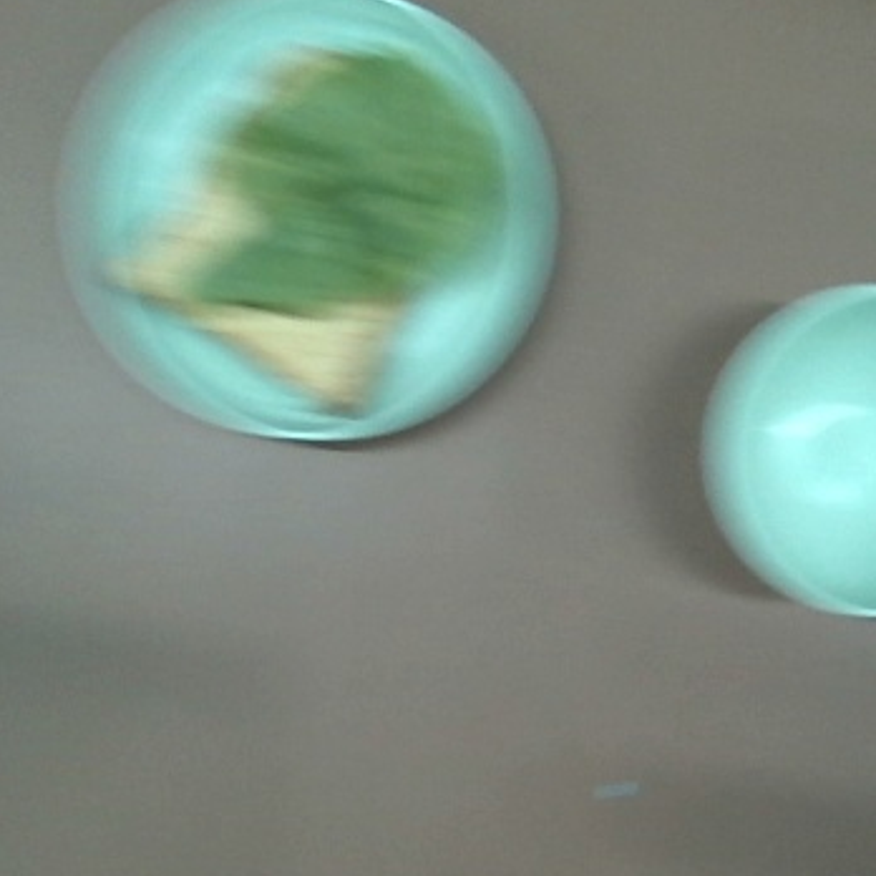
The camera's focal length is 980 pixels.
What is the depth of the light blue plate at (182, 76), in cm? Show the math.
Actual span ≈ 23.0 cm
Edges: (63, 179), (555, 237)
Span in pixels = √((555 - 63)² + (237 - 179)²) = 495 px
Depth = focal length · actual span / span in pixels = 980 · 23.0 / 495 = 45.5 cm
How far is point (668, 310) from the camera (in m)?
0.448
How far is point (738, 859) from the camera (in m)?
0.461
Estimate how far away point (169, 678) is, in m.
0.462
